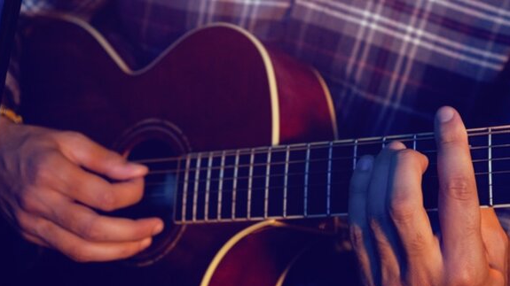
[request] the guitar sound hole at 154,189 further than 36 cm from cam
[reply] Yes
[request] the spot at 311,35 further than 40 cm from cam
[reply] Yes
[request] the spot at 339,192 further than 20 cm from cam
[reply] Yes
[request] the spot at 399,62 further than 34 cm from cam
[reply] Yes
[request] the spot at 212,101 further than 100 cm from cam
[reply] No
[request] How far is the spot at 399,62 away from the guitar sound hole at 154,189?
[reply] 0.224 m
